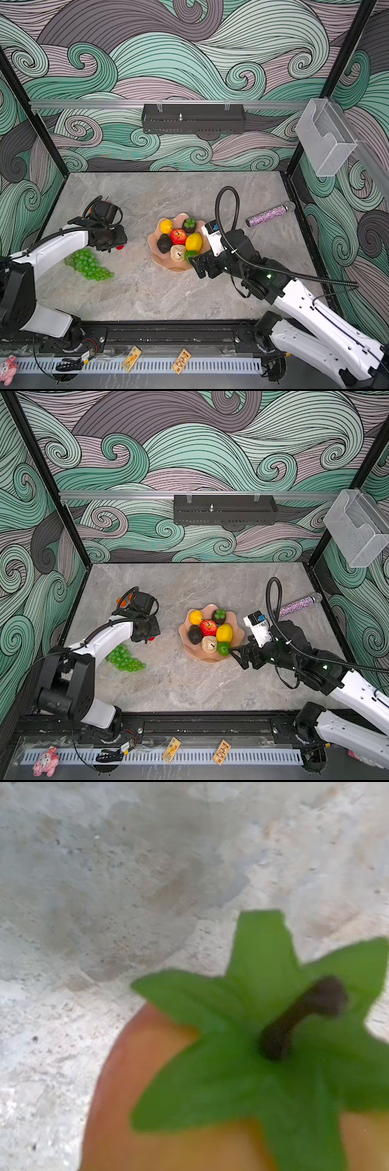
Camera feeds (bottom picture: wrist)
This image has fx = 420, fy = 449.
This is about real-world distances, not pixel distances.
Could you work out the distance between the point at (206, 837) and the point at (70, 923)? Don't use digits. Five centimetres.
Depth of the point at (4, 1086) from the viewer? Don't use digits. Sixteen centimetres.
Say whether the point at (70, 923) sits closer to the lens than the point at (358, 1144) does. Nope.
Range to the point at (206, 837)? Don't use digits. Fourteen centimetres.
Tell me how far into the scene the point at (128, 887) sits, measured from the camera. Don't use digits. Fourteen centimetres.
